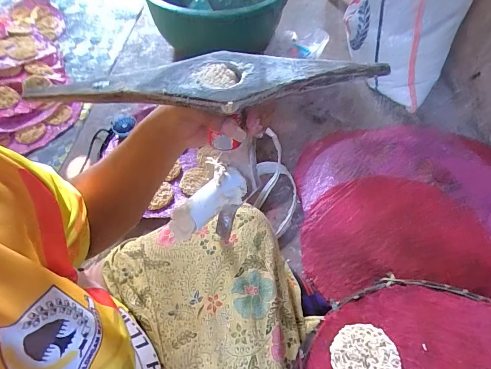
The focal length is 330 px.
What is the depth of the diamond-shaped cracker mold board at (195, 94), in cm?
27.1
